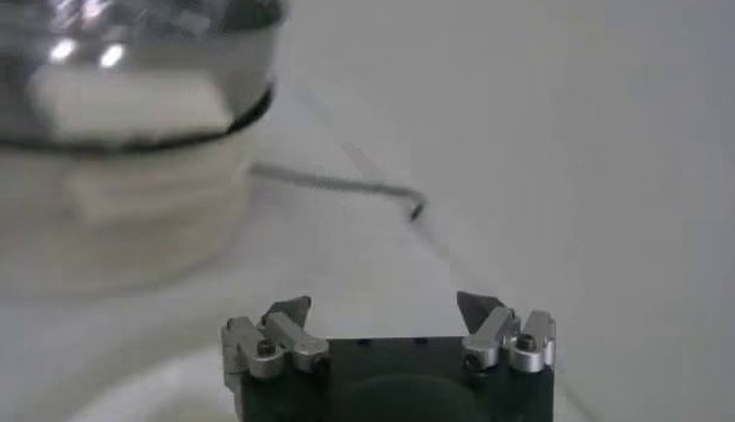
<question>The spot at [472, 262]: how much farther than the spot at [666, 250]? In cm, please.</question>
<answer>15.9 centimeters</answer>
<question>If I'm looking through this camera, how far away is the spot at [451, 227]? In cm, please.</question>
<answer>50.8 centimeters</answer>
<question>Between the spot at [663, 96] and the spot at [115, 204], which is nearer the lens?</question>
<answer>The spot at [115, 204]</answer>
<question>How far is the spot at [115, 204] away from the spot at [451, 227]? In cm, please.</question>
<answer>36.8 centimeters</answer>
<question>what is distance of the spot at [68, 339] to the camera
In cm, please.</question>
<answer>29.6 centimeters</answer>
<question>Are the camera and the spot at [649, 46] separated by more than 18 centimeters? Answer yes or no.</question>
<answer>Yes</answer>
